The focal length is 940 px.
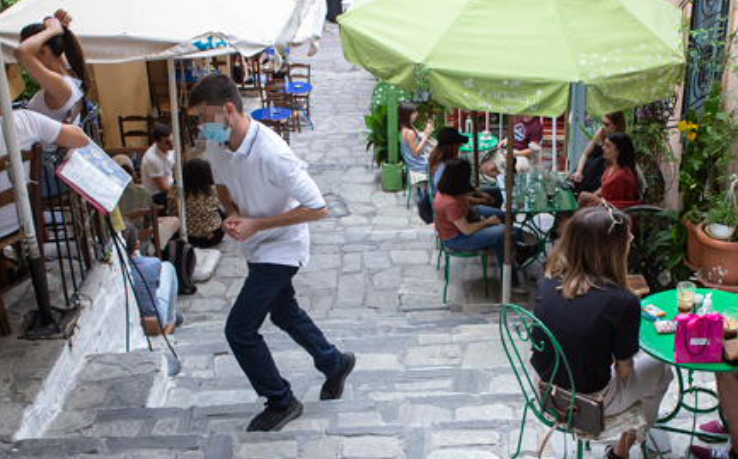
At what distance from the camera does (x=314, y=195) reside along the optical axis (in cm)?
488

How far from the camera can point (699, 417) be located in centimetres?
491

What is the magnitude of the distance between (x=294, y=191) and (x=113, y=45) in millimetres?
3271

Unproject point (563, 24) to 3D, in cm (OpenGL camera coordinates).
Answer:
(126, 133, -601)

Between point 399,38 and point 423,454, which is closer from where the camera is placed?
point 423,454

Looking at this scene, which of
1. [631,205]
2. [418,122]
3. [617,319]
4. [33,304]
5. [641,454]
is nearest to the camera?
[617,319]

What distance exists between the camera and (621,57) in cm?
587

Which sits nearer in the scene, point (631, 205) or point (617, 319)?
point (617, 319)

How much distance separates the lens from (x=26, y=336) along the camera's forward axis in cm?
552

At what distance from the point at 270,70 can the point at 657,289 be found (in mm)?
10975

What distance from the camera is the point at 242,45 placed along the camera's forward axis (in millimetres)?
7547

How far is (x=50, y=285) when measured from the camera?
6.18 meters

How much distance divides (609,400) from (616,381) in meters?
0.09

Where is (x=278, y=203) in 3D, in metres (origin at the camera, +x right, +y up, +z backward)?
(-0.45, 0.13, -4.89)

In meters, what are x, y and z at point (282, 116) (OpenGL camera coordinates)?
(-1.26, 1.68, -14.38)

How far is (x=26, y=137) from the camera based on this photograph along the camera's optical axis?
17.7ft

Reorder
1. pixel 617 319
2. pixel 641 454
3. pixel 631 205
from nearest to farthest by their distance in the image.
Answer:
pixel 617 319, pixel 641 454, pixel 631 205

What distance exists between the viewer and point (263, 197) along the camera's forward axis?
488cm

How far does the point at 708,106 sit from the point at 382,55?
3451 mm

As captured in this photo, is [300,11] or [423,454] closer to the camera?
[423,454]

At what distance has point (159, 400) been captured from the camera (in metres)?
5.77

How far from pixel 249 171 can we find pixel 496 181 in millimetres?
4597

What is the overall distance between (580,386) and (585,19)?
9.64 ft
